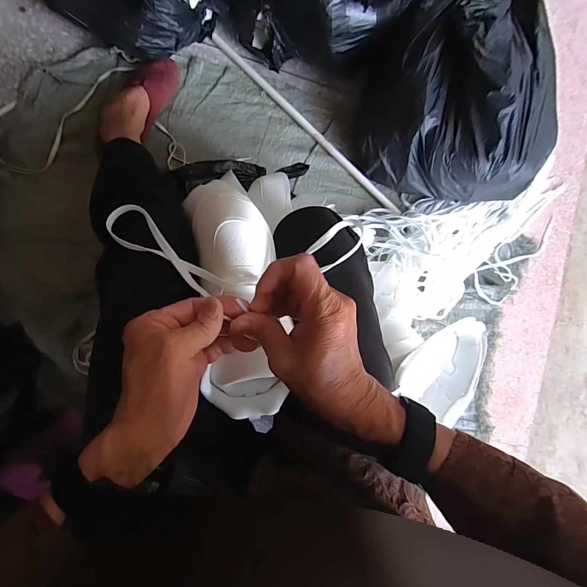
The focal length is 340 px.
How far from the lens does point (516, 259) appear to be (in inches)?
36.73

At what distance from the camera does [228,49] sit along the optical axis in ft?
2.598

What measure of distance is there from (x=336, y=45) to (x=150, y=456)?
0.806 meters

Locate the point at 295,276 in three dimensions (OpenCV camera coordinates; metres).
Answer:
(0.000, -0.012, 0.243)

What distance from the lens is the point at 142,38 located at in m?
0.641

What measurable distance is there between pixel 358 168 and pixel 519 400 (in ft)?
2.399

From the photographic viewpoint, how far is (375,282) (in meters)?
0.642

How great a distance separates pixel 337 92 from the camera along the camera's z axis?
846mm

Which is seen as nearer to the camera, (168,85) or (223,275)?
(223,275)

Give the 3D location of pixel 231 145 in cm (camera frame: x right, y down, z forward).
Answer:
(-14.9, -34.5, 79.0)

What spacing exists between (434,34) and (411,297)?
523 mm

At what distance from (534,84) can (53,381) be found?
110.5cm

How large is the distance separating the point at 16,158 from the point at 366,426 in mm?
855

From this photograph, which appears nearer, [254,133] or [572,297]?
[254,133]

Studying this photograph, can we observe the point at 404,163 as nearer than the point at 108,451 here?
No

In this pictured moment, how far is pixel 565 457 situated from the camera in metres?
1.000

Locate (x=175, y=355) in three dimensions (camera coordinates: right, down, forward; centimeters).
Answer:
(-7.9, 4.2, 21.8)

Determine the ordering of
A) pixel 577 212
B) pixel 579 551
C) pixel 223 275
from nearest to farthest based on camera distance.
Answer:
pixel 579 551, pixel 223 275, pixel 577 212

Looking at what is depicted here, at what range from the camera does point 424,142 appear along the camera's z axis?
703 millimetres

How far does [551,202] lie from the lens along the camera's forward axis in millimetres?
965

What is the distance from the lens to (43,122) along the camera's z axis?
27.68 inches

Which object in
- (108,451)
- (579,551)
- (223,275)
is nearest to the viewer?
(108,451)

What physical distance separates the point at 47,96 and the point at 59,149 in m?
0.125
